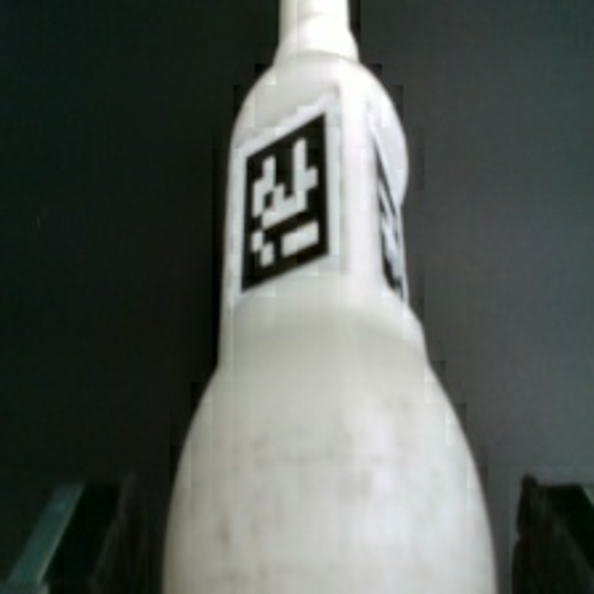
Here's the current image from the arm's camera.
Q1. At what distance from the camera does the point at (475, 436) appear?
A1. 11.9 centimetres.

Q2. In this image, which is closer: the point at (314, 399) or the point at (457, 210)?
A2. The point at (314, 399).

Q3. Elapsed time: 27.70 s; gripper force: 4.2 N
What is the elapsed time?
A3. The elapsed time is 27.70 s.

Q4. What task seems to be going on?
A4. Approaching or grasping a tagged white object.

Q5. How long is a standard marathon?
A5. A standard marathon is about 42.195 kilometres long.

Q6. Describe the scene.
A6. A smooth white object with a rounded, bulging lower part and a narrower top stands out against a dark, plain background. Black and white square markers are stuck on its flat faces. Dark gripper parts are partly visible in the lower corners.

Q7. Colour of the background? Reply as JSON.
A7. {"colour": "dark grey"}

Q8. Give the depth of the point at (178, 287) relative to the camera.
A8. 12.9 centimetres.

